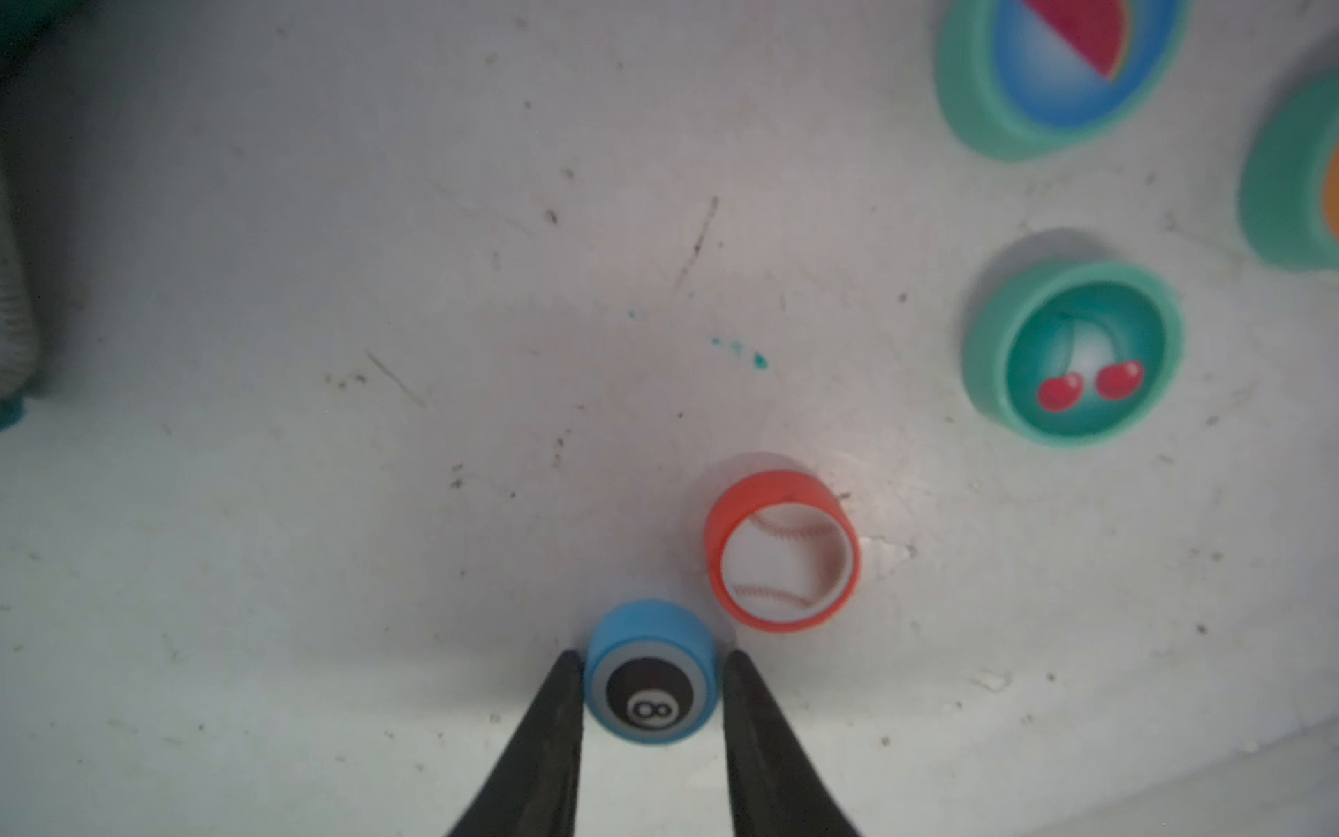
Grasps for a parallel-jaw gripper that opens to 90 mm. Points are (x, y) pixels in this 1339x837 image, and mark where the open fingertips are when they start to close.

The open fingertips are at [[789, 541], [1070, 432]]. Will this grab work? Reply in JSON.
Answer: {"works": false, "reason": "slips"}

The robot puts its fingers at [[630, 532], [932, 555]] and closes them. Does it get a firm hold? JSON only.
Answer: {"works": true}

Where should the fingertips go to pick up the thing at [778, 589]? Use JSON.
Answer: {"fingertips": [[656, 590], [914, 504]]}

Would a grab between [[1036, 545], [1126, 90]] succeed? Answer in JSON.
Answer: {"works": false, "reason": "blocked"}

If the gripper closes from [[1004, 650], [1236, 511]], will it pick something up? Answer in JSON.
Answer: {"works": false, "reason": "misses"}

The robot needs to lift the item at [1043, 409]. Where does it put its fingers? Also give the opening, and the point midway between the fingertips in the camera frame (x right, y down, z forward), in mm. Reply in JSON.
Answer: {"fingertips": [[990, 493], [1139, 176]], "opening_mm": 48, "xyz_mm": [62, -9, 73]}

